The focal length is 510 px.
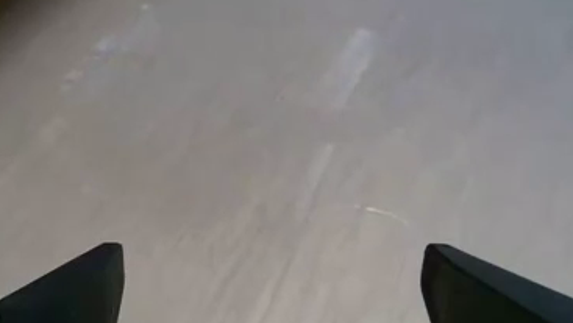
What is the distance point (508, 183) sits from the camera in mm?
204

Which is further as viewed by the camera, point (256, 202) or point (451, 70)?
point (451, 70)

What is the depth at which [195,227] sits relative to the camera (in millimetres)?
207

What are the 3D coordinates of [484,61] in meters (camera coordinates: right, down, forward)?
(0.089, -0.046, 0.250)

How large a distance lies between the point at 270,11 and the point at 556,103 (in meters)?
0.155

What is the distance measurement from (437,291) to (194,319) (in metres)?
0.106

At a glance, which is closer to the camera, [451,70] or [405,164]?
[405,164]

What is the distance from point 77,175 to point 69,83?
0.252 feet

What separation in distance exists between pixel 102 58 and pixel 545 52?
0.762ft

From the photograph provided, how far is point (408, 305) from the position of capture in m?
0.176

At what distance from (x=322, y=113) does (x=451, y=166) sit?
62mm

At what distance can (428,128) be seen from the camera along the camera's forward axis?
0.227m

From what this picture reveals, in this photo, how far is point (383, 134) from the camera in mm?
228

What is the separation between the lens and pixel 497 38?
0.259 m

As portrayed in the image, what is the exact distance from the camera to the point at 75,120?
10.32 inches

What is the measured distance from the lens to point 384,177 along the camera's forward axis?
0.698ft

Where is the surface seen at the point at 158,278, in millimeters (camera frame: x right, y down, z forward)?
(-50, 46, 192)

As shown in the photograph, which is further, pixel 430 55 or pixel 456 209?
pixel 430 55

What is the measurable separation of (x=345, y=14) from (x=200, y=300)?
0.594 ft

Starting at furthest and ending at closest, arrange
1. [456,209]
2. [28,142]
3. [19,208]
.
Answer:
[28,142] > [19,208] > [456,209]

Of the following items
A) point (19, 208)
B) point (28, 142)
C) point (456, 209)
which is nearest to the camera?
point (456, 209)

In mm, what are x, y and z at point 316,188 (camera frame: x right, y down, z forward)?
(11, 11, 213)

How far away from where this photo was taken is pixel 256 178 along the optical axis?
0.220m
